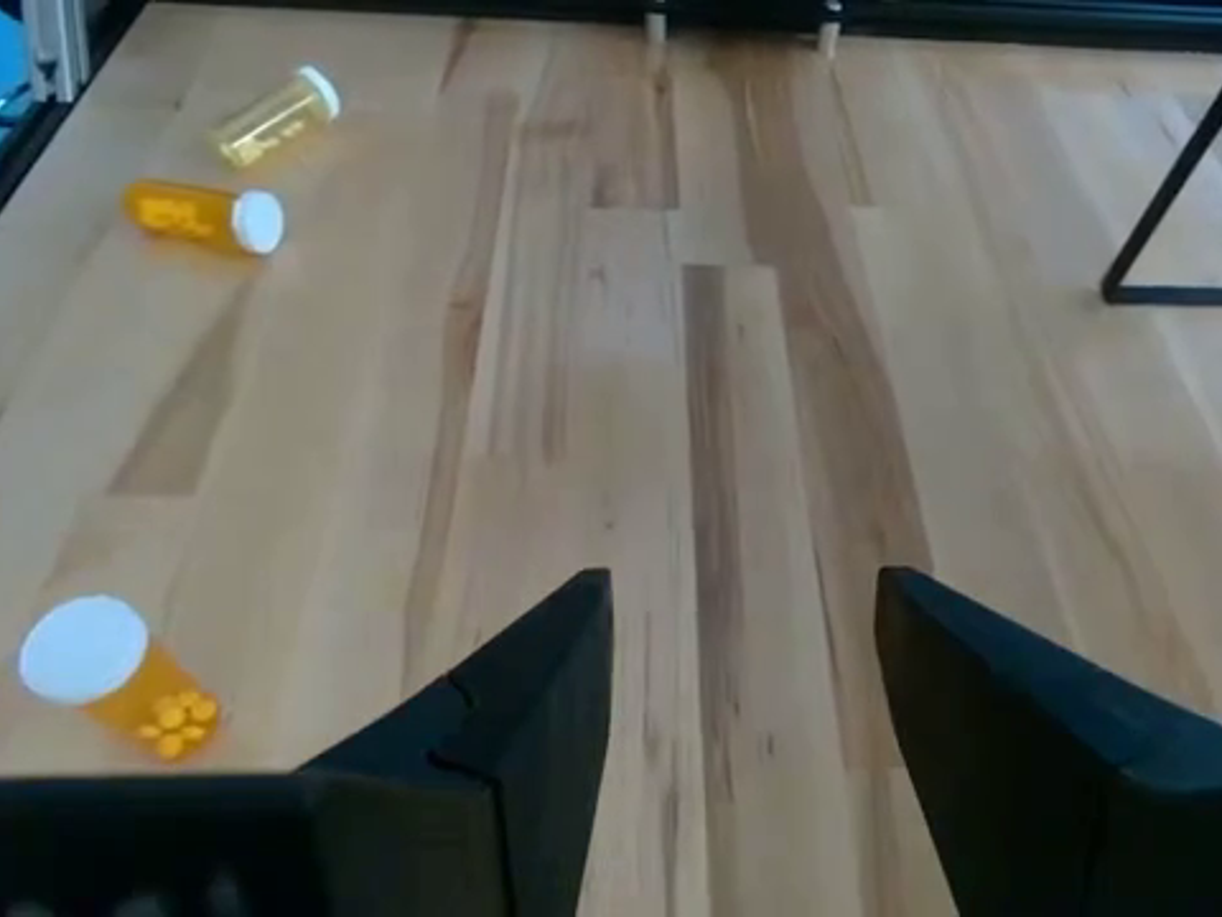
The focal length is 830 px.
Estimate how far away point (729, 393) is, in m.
0.34
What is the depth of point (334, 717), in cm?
25.6
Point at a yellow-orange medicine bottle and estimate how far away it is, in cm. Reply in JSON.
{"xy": [232, 220], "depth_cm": 35.7}
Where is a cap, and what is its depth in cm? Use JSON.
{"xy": [85, 645], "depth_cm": 20.0}
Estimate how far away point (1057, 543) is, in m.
0.31
